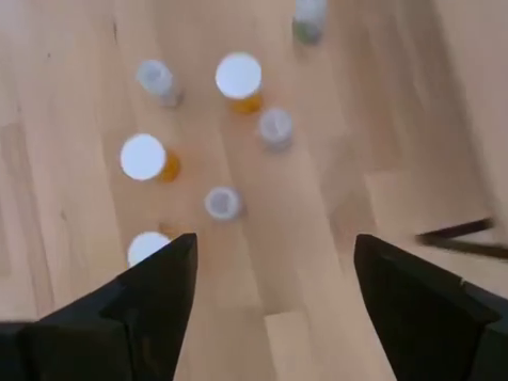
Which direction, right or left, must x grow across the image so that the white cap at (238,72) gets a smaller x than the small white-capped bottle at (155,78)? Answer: left
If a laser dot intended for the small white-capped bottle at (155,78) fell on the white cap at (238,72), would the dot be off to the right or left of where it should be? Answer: right
